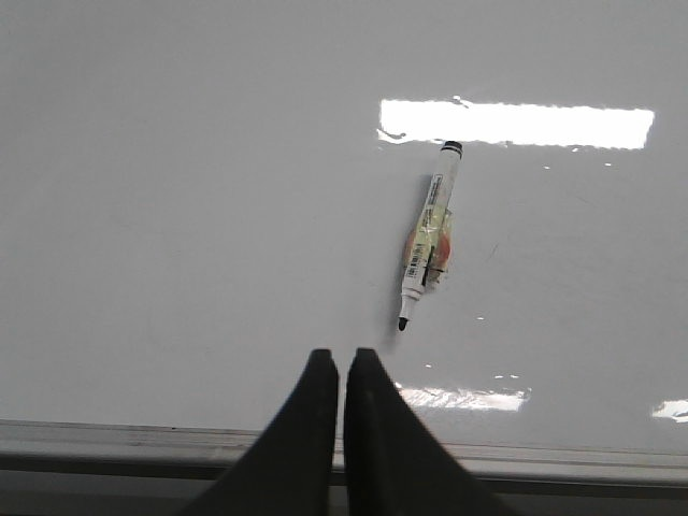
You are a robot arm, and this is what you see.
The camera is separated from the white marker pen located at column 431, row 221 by 352 millimeters.
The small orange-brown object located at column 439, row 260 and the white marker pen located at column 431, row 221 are 26 millimeters apart.
